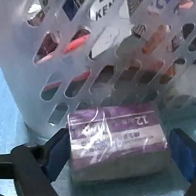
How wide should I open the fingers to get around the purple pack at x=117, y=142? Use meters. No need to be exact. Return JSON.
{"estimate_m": 0.06}
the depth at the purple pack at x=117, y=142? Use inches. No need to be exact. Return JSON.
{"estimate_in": 5}
